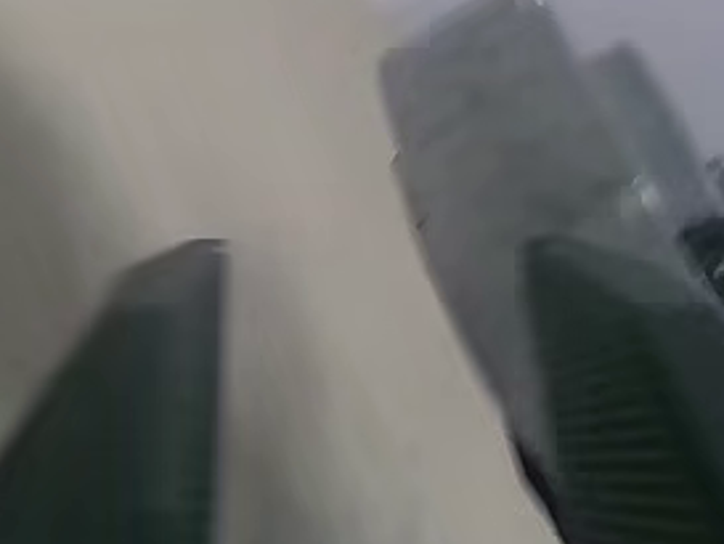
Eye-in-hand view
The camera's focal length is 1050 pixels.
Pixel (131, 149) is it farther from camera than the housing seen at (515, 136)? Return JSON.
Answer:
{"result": true}
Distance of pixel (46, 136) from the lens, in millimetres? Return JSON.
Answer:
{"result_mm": 252}
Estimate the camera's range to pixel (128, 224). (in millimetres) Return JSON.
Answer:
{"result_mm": 271}
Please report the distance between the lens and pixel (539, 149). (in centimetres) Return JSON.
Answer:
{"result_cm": 12.6}
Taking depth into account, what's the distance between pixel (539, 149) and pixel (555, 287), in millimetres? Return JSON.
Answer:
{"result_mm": 31}
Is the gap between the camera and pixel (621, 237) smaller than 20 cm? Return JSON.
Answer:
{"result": true}
